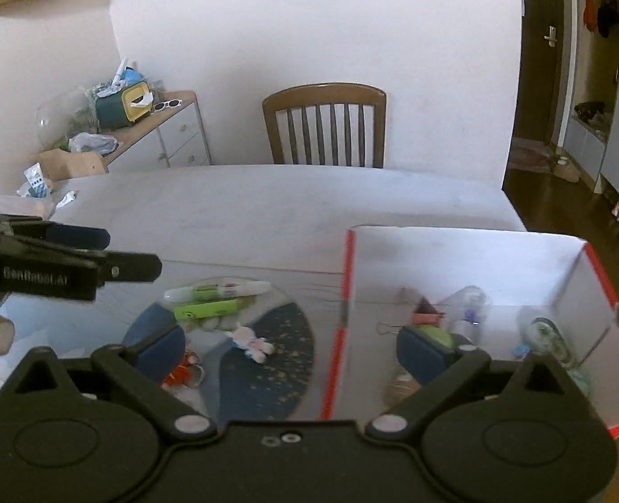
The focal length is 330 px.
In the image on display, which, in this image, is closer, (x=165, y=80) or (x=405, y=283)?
(x=405, y=283)

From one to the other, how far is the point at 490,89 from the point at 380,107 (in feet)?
1.450

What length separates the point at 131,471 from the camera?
0.128 ft

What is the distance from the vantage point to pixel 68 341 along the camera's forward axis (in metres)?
0.371

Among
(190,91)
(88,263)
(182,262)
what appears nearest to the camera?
(88,263)

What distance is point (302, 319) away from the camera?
0.386m

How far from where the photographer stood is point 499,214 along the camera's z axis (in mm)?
503

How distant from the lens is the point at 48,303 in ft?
1.411

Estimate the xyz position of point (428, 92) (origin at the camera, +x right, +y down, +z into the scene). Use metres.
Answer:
(0.445, -0.584, 1.082)

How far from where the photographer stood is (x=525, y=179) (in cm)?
202.5

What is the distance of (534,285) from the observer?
1.095ft

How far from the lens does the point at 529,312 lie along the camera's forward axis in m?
0.347

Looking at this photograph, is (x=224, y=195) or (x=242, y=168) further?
(x=242, y=168)

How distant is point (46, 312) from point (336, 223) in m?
0.504

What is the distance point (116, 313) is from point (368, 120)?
109.8 centimetres

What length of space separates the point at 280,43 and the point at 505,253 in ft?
3.621

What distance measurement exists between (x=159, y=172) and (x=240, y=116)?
25.76 inches

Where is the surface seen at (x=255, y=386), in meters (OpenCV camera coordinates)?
(-0.055, 0.139, 0.322)

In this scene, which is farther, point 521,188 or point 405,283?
point 521,188

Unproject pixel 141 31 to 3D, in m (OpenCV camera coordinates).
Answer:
(-0.690, -0.929, 1.045)

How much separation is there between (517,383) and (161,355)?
0.110 m

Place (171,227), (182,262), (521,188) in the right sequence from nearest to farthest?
(182,262)
(171,227)
(521,188)

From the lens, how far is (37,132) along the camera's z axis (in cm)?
77.7
